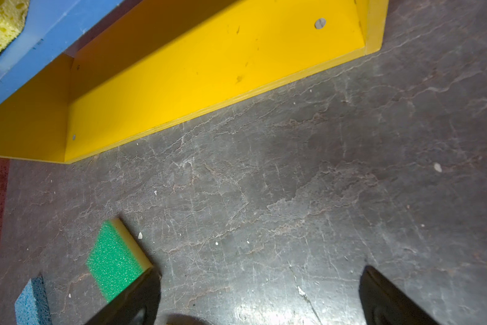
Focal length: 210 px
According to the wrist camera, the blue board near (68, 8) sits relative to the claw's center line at 0.109 m up.
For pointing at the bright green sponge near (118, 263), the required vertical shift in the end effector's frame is down.
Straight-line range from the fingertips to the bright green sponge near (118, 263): 0.247 m.
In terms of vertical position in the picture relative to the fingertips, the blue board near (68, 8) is further up.
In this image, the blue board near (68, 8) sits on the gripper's left.
